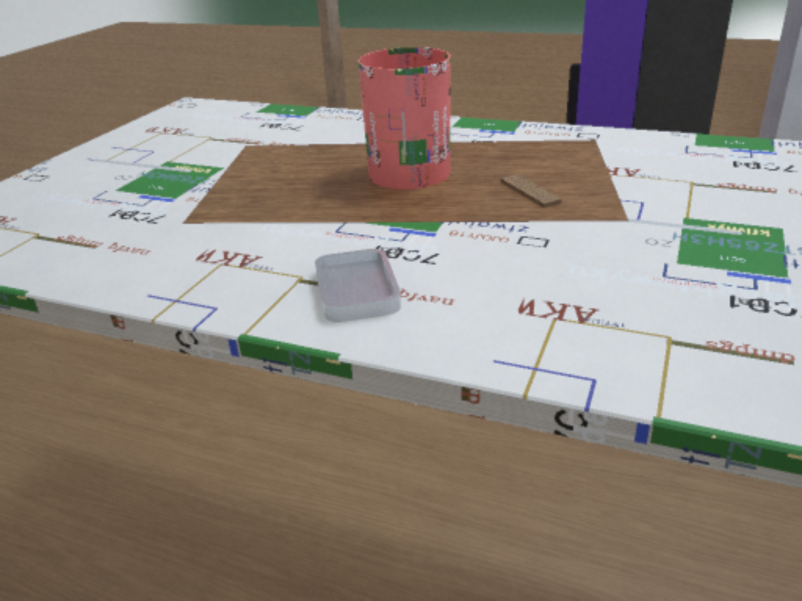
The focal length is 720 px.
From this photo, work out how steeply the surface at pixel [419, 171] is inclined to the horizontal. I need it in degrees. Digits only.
89
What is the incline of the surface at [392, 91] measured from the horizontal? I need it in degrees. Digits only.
89
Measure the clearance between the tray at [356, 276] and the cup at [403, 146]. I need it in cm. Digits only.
17.0
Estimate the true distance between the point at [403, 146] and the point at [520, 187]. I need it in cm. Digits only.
13.5
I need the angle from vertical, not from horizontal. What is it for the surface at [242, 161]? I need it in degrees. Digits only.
89
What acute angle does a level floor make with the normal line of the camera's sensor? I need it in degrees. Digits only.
31
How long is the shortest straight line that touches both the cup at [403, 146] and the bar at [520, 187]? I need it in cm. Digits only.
6.2
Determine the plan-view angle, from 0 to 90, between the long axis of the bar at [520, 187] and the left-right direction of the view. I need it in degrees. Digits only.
64
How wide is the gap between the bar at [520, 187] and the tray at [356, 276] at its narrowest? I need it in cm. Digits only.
19.4
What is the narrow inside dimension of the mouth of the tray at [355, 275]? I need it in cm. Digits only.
5.4
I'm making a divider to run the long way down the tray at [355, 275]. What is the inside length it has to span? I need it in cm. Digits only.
8.3
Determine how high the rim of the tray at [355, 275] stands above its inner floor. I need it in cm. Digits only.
1.0
